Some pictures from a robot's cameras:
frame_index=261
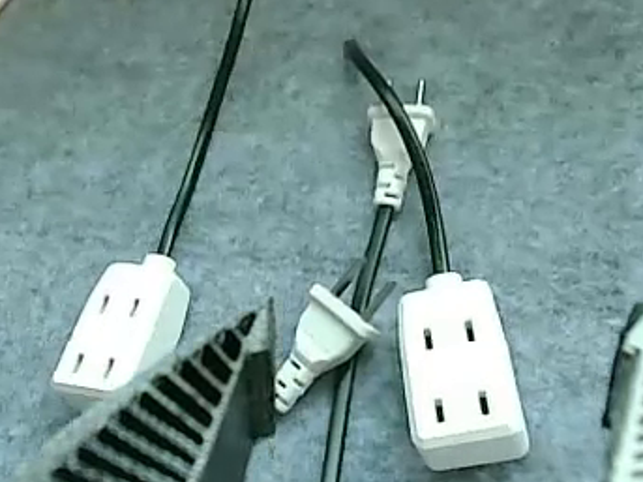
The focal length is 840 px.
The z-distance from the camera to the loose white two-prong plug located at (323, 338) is 25.7 centimetres.
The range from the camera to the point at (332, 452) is 24.0 centimetres.
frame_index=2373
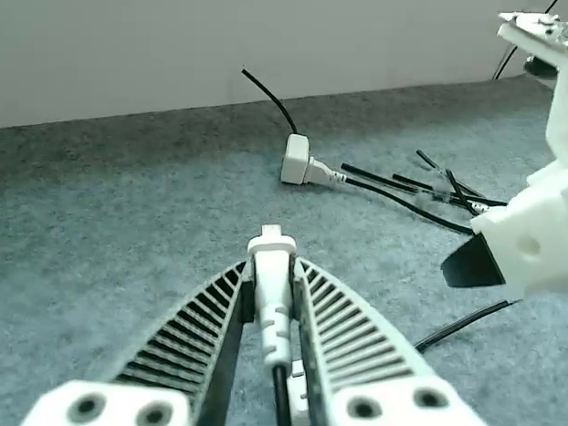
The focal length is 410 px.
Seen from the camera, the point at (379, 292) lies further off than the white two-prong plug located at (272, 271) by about 17.5 centimetres.
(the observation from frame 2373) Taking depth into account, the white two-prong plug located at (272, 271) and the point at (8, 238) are 27.1 centimetres apart.
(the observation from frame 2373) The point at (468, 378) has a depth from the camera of 26.2 centimetres.
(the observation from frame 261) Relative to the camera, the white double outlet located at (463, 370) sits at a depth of 22.4 centimetres.
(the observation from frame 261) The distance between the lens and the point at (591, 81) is 28.1 centimetres.
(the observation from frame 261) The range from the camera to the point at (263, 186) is 29.6 centimetres.
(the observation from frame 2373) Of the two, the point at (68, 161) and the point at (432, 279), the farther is the point at (68, 161).
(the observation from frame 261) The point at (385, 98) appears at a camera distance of 29.3 centimetres.
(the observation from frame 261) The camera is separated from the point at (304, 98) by 31.1 centimetres.
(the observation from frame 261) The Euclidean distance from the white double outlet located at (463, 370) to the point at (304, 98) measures 13.0 centimetres.
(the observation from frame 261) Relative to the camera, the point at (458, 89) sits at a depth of 29.5 centimetres.
